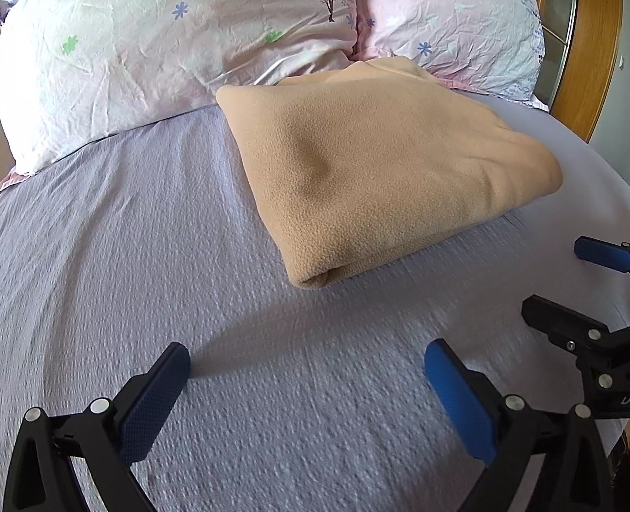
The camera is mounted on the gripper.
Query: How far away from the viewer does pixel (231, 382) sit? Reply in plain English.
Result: From the viewpoint of this photo, pixel (231, 382) is 106 mm away.
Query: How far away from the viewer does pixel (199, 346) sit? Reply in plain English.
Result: From the viewpoint of this photo, pixel (199, 346) is 115 mm away.
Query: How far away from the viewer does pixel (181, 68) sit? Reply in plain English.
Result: From the viewpoint of this photo, pixel (181, 68) is 237 mm away.
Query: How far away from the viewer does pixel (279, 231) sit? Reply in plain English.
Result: From the viewpoint of this photo, pixel (279, 231) is 116 mm away.
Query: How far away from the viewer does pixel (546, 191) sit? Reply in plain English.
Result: From the viewpoint of this photo, pixel (546, 191) is 142 mm away.
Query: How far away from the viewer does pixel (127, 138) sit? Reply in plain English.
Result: From the viewpoint of this photo, pixel (127, 138) is 255 mm away.
